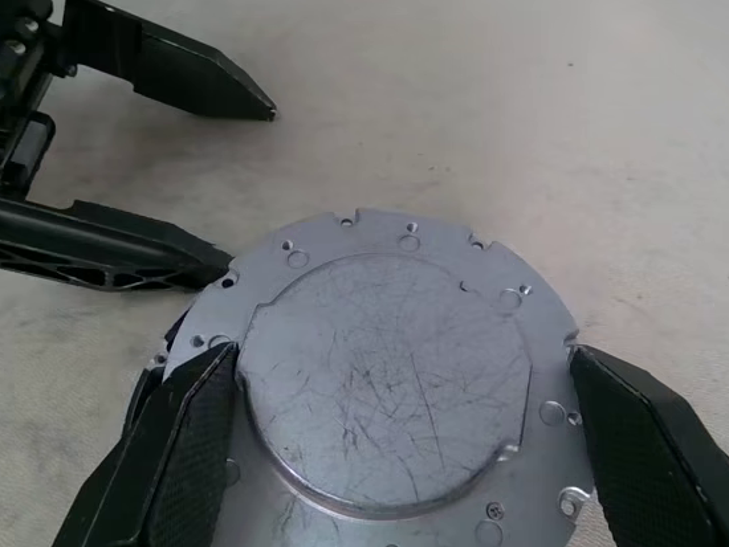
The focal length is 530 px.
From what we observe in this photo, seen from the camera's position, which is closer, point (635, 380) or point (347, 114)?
point (635, 380)

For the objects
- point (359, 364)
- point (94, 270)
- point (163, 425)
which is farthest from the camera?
point (94, 270)

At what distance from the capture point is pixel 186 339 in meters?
0.103

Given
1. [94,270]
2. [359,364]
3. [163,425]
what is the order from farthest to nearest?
[94,270]
[359,364]
[163,425]

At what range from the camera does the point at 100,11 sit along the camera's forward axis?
0.158 meters

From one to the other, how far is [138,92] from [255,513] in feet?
0.513

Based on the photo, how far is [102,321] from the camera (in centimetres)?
14.9

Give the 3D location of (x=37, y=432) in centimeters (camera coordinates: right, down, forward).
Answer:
(-8.6, 4.2, 13.3)

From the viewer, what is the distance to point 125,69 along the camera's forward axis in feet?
0.576

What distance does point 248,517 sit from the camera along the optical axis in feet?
0.282

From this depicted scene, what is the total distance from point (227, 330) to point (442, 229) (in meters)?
0.051

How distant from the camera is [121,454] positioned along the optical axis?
0.068m

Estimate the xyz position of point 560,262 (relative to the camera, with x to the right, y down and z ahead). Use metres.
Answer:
(0.062, -0.003, 0.168)

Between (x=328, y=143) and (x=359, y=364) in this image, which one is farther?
(x=328, y=143)

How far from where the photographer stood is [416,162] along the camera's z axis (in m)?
0.192

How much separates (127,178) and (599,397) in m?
0.157

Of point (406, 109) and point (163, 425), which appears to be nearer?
point (163, 425)

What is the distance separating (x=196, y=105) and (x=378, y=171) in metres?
0.070

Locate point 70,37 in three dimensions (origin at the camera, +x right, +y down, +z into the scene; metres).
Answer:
(-0.093, -0.075, 0.163)

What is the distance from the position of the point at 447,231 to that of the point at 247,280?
0.045 meters

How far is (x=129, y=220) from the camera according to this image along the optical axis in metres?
0.133

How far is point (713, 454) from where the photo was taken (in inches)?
2.74

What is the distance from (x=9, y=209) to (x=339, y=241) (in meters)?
0.081
